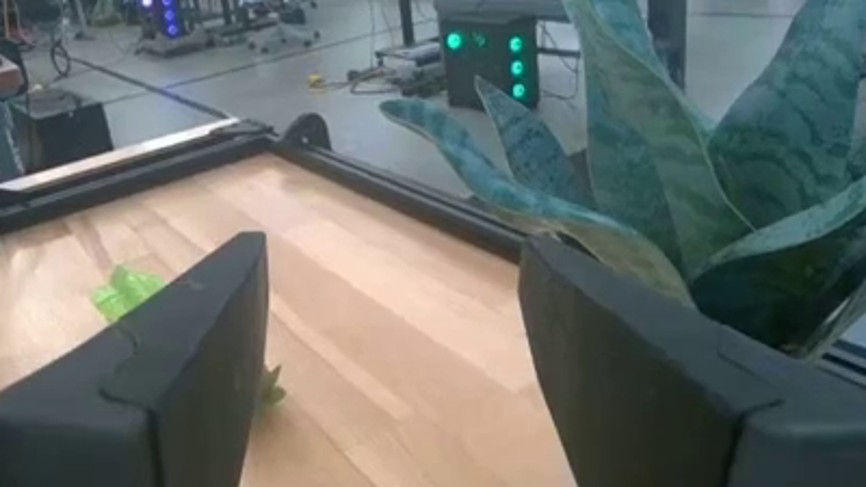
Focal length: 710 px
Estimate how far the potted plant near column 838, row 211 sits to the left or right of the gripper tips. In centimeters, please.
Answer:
10.2 centimeters right
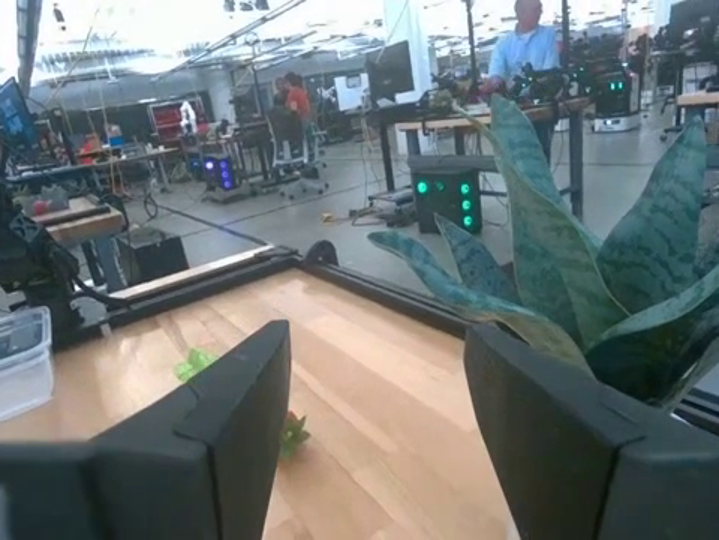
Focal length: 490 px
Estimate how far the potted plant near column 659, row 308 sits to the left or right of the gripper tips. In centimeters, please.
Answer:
10.1 centimeters right
